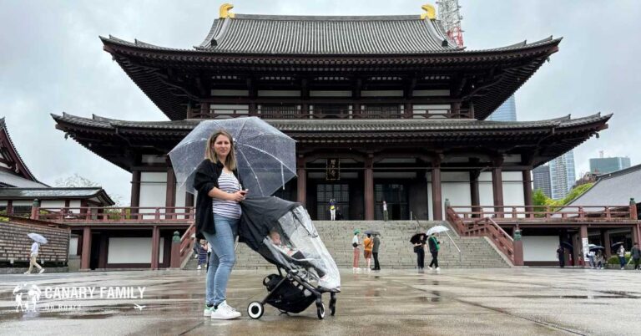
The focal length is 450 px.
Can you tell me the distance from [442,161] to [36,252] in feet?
59.1

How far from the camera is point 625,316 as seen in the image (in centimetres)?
392

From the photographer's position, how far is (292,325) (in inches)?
141

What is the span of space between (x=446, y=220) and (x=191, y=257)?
12.0 meters

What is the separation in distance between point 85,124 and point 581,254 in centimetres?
2412

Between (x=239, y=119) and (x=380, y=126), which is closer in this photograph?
(x=239, y=119)

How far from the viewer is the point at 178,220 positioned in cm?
1969

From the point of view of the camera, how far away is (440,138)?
21453 mm

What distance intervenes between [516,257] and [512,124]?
763 cm

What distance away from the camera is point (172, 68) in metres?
22.5

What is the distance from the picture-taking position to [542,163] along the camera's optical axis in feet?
85.7

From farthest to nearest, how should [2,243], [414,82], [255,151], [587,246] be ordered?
[414,82] > [587,246] > [2,243] > [255,151]

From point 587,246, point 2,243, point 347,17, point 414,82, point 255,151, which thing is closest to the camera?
point 255,151

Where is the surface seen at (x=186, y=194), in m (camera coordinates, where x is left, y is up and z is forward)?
(6.74, -1.32, 22.66)

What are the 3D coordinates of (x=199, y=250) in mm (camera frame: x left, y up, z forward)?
(4304, -2934, 16062)

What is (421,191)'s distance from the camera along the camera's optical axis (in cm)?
2458

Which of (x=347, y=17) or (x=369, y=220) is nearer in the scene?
(x=369, y=220)

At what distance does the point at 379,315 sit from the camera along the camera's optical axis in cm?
408

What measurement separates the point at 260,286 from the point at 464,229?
558 inches

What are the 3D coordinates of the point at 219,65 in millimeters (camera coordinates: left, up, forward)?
(4981, 5022, 22109)

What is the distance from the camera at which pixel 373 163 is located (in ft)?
76.1

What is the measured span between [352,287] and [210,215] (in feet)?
13.2
